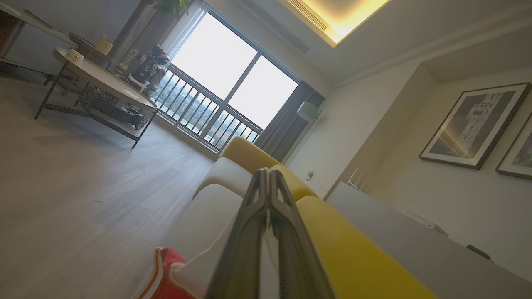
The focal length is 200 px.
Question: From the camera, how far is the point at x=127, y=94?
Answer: ~1.53m

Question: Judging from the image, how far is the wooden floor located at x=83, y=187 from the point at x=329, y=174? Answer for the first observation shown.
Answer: ~1.86m

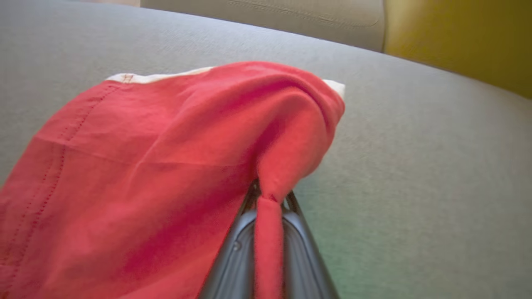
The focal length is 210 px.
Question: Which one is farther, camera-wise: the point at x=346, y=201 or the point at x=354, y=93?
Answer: The point at x=354, y=93

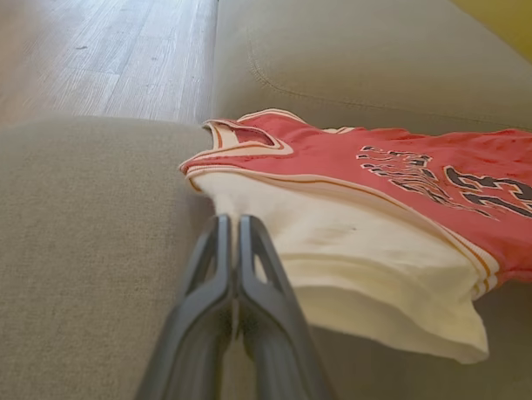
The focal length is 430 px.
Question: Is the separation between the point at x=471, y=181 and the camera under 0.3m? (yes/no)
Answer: No

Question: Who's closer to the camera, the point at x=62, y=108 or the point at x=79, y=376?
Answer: The point at x=79, y=376

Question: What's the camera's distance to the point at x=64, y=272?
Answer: ~0.24m

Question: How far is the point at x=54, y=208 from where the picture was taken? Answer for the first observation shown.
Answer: ~0.85m

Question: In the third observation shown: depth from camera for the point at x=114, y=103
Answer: ~1.08m

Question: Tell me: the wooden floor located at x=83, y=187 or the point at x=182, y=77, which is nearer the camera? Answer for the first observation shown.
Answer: The wooden floor located at x=83, y=187

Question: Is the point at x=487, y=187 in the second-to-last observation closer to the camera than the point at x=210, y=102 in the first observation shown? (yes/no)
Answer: Yes

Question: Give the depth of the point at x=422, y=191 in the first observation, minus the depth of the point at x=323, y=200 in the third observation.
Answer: 1.15m

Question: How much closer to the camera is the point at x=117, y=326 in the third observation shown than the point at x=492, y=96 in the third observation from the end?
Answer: 1.05m

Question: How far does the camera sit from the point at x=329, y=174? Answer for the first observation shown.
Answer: ~2.00m

